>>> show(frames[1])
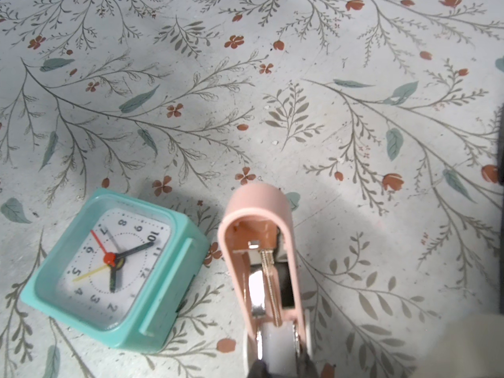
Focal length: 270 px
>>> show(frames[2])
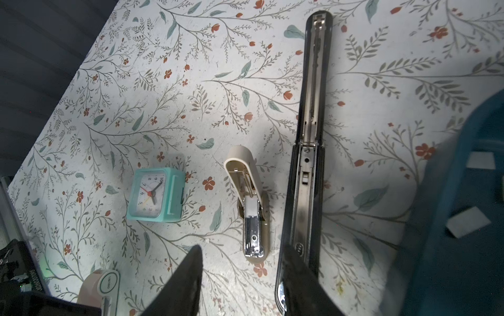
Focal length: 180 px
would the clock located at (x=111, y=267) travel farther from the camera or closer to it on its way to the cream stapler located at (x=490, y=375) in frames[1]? closer
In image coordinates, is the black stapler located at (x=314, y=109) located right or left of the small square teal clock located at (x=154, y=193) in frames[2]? right
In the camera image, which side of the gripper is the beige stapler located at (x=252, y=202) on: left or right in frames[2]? right
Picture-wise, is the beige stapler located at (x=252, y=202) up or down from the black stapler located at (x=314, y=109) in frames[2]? down
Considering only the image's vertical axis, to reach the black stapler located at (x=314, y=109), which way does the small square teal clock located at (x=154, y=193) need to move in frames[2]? up
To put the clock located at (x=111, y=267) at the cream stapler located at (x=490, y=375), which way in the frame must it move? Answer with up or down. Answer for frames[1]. down
